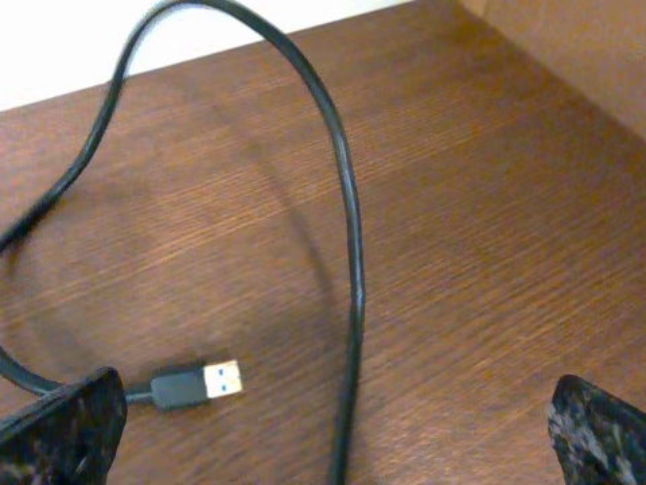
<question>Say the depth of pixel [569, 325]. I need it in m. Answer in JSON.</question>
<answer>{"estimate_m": 0.176}</answer>
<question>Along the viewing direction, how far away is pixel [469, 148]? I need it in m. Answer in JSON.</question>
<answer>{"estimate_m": 0.233}</answer>
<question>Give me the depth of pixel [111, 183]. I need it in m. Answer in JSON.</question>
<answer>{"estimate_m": 0.219}</answer>
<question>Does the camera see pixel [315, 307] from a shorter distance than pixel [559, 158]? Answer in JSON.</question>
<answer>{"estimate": true}</answer>
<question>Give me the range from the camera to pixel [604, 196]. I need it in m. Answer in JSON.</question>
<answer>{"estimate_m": 0.215}</answer>
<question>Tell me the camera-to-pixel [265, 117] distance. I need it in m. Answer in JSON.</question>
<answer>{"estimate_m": 0.246}</answer>
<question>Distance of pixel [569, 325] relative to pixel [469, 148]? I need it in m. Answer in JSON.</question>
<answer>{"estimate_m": 0.105}</answer>
